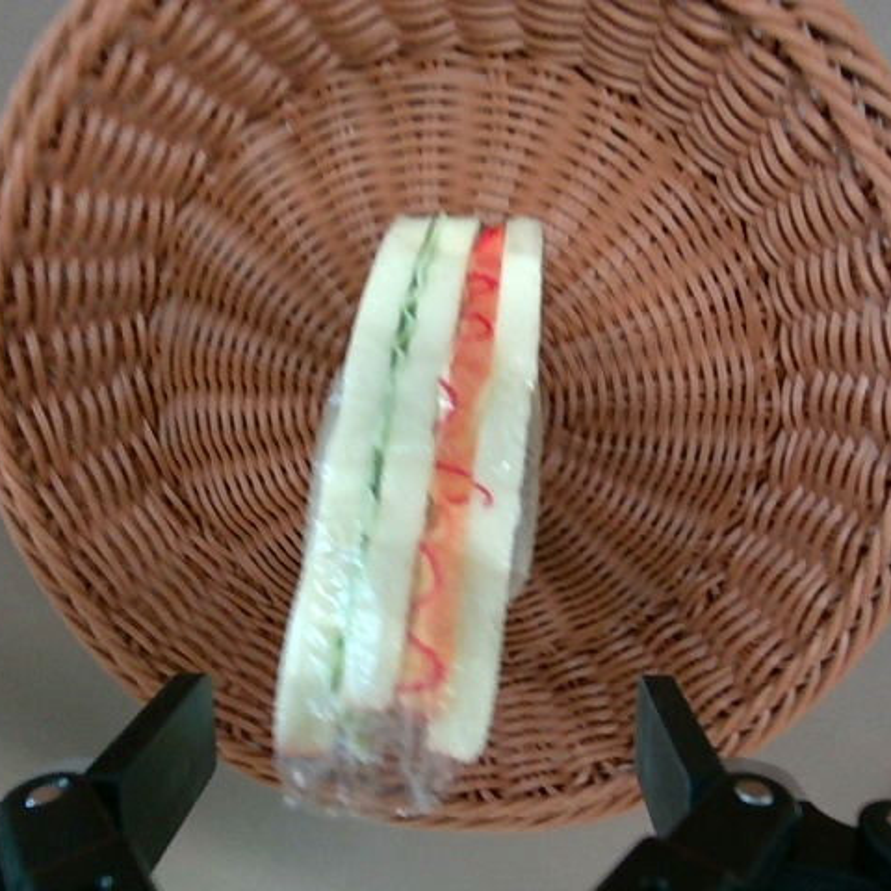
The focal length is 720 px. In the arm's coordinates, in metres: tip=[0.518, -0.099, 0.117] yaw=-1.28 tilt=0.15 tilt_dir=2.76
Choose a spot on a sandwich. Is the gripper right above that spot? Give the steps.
Sandwich: pixel (420, 522)
Going straight down, the gripper lands at: (430, 685)
Gap right in the picture ≈ -0.004 m
Gap up in the picture ≈ 0.033 m
Picture right, in the arm's axes = (cos(yaw), sin(yaw)) = (cos(-1.28), sin(-1.28)) = (0.287, -0.958)
Picture up, in the arm's axes = (-sin(yaw), cos(yaw)) = (0.958, 0.287)
Move = gap right × picture right + gap up × picture up = -0.004 × (0.287, -0.958) + 0.033 × (0.958, 0.287) = (0.030, 0.013) m
Goal = tip + move = (0.518, -0.099) + (0.030, 0.013) = (0.548, -0.086) m
Distance to move = √(0.030² + 0.013²) = 0.033 m
Lined up (within 0.02 m)? 0.033 ≥ 0.02, so no
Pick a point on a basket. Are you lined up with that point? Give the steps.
Basket: pixel (756, 372)
Going straight down, the gripper lands at: (430, 685)
Gap right in the picture ≈ 0.095 m
Gap up in the picture ≈ 0.055 m
Picture right, in the arm's axes = (cos(yaw), sin(yaw)) = (cos(-1.28), sin(-1.28)) = (0.287, -0.958)
Picture up, in the arm's axes = (-sin(yaw), cos(yaw)) = (0.958, 0.287)
Move = gap right × picture right + gap up × picture up = 0.095 × (0.287, -0.958) + 0.055 × (0.958, 0.287) = (0.080, -0.075) m
Goal = tip + move = (0.518, -0.099) + (0.080, -0.075) = (0.598, -0.174) m
Distance to move = √(0.080² + (-0.075)²) = 0.110 m
Lined up (within 0.02 m)? 0.110 ≥ 0.02, so no
